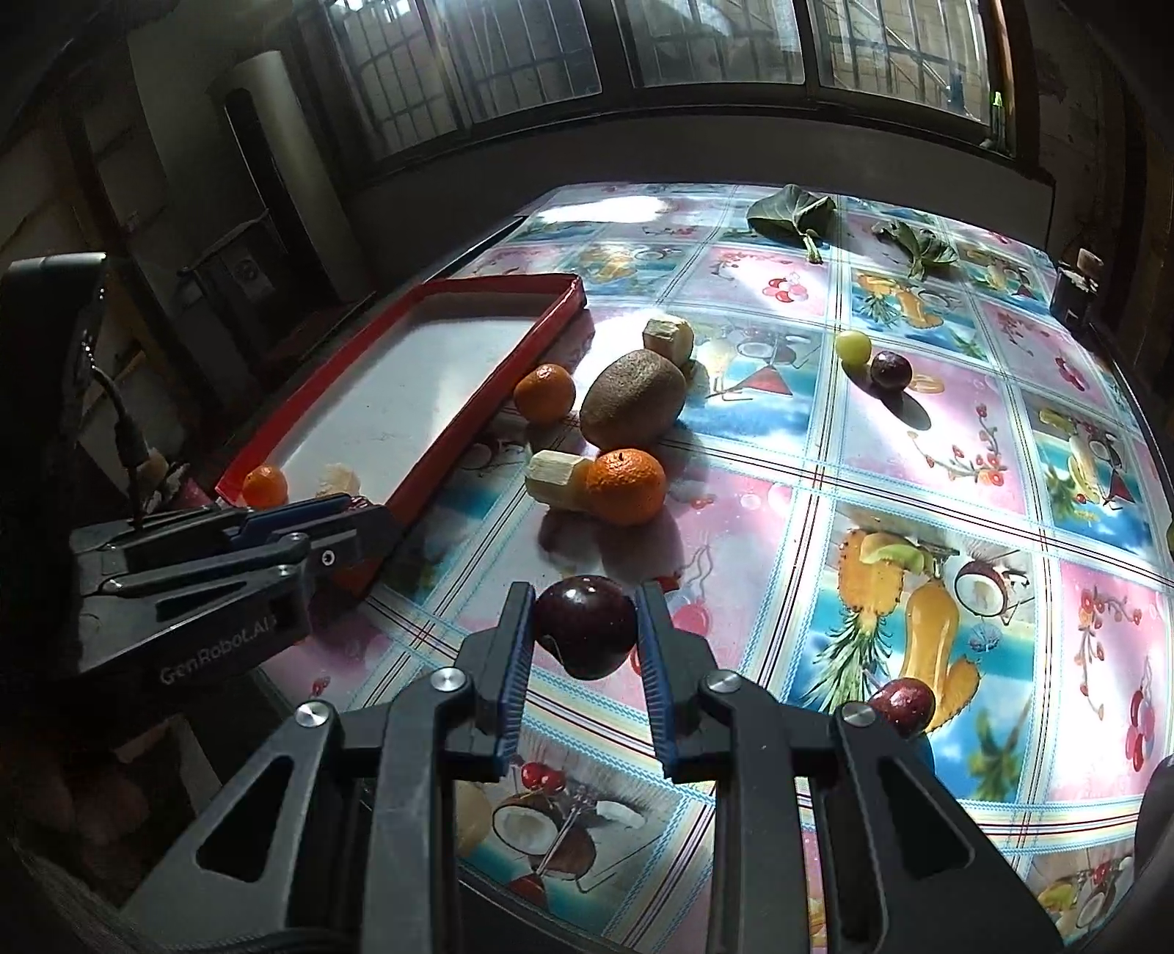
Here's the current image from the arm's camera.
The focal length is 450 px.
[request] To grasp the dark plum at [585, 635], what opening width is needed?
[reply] 2.7 cm
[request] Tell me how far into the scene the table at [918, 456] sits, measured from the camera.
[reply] 19.4 cm
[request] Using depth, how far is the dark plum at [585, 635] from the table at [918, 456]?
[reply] 20.8 cm
